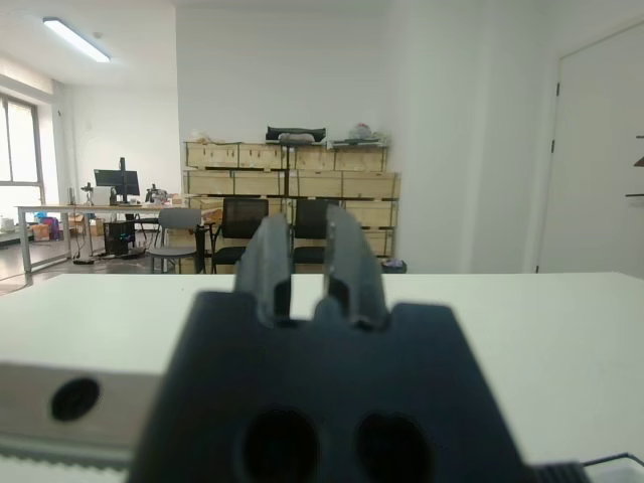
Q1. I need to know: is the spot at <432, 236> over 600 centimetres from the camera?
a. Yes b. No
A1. b.

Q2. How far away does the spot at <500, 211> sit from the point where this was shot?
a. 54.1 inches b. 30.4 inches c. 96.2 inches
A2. c.

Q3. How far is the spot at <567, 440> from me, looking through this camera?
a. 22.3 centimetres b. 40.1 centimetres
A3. a.

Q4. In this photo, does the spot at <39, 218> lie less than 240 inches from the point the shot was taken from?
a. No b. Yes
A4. b.

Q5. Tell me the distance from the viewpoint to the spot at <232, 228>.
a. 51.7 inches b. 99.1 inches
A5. b.

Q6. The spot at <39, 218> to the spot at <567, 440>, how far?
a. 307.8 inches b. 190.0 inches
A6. b.

